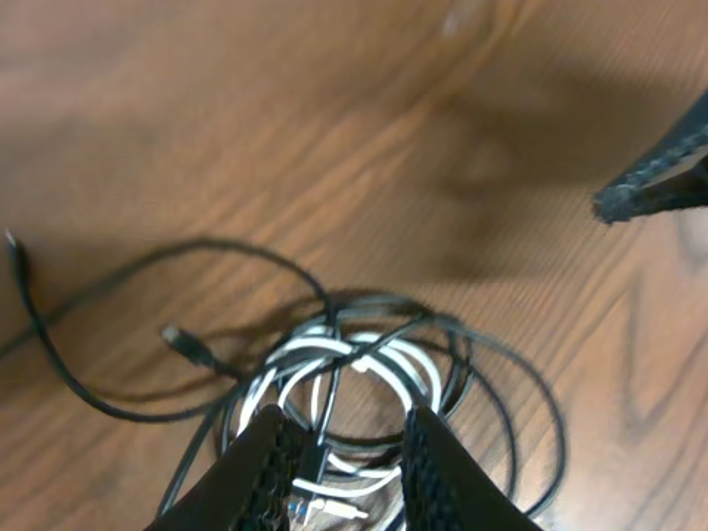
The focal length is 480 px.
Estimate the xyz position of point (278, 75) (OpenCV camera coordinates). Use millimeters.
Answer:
(-54, -135, 339)

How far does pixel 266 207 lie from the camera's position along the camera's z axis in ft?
1.004

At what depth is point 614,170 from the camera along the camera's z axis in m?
0.369

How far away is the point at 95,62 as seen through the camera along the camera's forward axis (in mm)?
316

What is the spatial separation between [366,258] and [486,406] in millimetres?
117

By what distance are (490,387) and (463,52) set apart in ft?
0.843

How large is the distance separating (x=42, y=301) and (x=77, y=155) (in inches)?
3.67

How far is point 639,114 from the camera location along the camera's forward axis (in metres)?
0.392

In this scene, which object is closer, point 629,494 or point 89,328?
point 89,328

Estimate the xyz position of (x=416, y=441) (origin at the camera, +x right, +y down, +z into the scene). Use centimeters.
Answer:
(1.1, 3.0, 8.3)

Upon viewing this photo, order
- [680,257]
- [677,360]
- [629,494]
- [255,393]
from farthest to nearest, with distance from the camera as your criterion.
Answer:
[680,257] > [677,360] > [629,494] > [255,393]

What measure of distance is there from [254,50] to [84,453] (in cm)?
27.8

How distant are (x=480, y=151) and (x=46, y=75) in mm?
298

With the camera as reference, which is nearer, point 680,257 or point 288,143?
point 288,143

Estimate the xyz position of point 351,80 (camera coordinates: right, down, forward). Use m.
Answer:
(-0.002, -0.135, 0.349)

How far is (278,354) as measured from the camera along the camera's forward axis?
0.831 ft

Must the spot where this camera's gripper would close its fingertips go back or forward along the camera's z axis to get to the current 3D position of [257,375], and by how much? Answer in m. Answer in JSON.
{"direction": "forward", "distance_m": 0.155}

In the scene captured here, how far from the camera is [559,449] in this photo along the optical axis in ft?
0.957

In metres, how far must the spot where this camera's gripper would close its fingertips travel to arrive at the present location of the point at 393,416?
0.194

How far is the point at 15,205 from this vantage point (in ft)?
0.910

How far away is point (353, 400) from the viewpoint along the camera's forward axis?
0.913ft

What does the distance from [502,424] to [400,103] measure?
0.753 ft

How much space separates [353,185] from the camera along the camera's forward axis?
322 mm

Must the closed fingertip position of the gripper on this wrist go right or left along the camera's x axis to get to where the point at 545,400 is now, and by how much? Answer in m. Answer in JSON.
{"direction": "right", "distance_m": 0.121}

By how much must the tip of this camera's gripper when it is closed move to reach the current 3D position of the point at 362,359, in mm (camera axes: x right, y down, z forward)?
(6, 18, 169)

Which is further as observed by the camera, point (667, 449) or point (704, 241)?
point (704, 241)

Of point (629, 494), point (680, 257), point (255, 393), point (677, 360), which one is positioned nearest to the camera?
point (255, 393)
